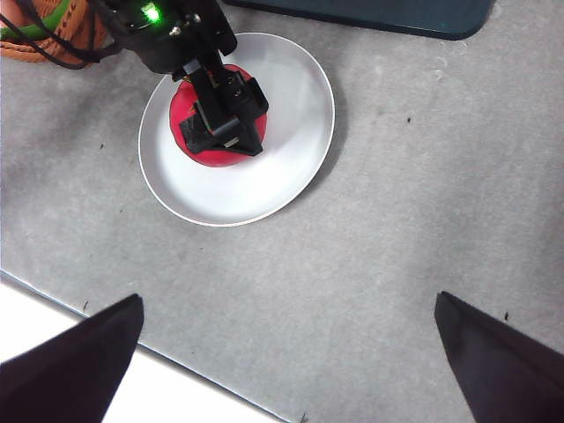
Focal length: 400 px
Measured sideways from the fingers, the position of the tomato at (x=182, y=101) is 85 mm to the left.
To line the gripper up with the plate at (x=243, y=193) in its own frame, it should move 40 mm to the left and 40 mm down.
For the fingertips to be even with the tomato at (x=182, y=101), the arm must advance 221 mm.
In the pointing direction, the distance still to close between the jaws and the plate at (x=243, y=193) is 226 mm.
